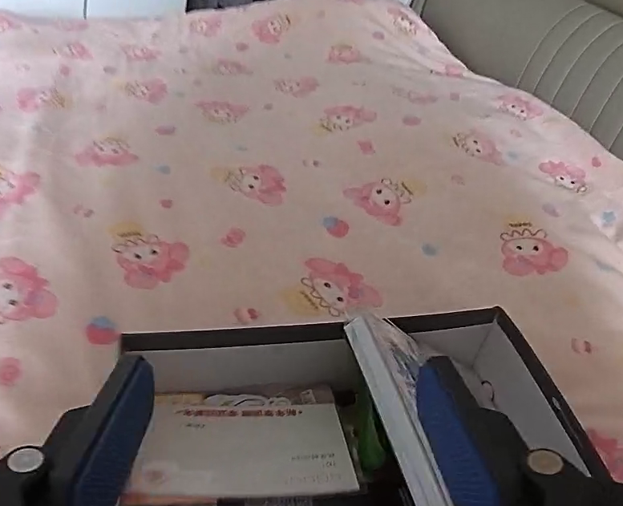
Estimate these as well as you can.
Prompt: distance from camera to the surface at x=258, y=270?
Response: Depth: 20.0 in.

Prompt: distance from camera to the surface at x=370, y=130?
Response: Depth: 27.9 in.

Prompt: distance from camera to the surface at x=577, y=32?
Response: Depth: 30.0 in.

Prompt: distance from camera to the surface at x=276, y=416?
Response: Depth: 13.3 in.

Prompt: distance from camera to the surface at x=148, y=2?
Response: Depth: 63.4 in.

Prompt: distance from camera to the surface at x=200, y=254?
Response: Depth: 20.1 in.

